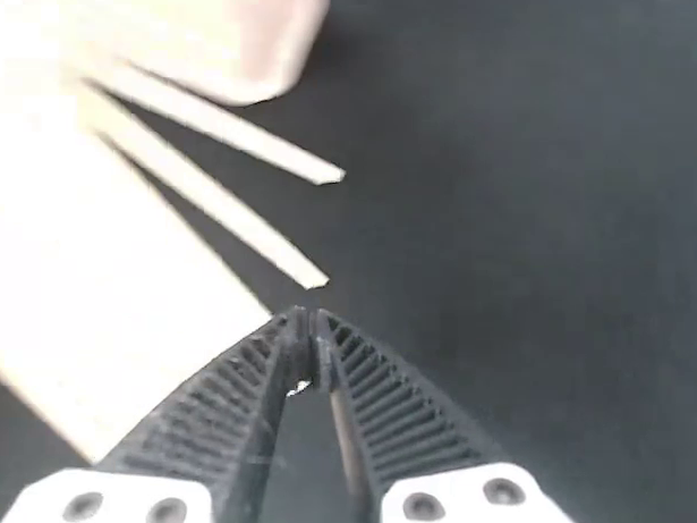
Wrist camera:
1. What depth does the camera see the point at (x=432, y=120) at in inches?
9.0 in
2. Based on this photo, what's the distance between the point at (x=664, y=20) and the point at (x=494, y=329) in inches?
7.1 in
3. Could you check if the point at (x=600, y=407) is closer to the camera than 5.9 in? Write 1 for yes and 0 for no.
0
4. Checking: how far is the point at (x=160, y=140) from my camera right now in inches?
8.3 in
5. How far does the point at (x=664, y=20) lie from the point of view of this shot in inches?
10.0 in
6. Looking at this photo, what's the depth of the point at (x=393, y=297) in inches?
8.3 in
